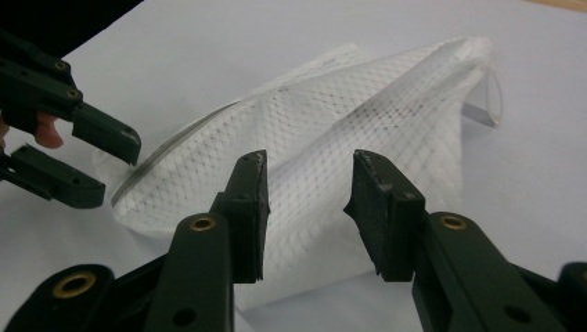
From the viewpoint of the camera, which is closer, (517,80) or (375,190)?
(375,190)

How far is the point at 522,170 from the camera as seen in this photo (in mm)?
180

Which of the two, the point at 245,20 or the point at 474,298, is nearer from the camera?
the point at 474,298

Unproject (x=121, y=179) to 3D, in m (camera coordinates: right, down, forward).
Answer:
(-0.132, 0.010, 0.230)

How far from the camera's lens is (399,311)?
15.7cm

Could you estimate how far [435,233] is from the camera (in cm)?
6.7

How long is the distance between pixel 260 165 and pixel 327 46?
0.229m

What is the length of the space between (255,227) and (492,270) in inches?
2.00

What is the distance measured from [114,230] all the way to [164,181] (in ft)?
0.197

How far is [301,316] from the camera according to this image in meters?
0.167

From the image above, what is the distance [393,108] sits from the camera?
0.214 m

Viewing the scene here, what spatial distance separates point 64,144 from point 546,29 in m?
0.443

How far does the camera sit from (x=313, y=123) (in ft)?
0.733

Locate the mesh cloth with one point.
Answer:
(360, 104)

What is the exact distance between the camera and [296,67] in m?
0.282

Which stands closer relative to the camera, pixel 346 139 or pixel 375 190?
pixel 375 190

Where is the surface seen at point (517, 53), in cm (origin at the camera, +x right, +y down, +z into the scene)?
(17.1, -8.6, 22.7)

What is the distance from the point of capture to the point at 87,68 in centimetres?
39.0
